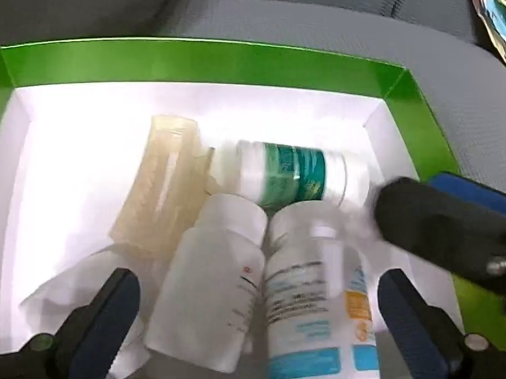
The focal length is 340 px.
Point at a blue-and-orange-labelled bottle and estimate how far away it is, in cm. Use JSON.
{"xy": [317, 318], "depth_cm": 13.0}
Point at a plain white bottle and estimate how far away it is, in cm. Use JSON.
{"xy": [212, 296], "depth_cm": 13.5}
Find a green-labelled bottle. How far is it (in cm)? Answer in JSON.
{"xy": [295, 175], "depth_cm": 17.9}
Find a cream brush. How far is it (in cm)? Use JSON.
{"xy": [163, 202], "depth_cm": 16.8}
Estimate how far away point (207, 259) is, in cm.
14.3
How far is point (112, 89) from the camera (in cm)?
18.6
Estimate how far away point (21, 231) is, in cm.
15.8
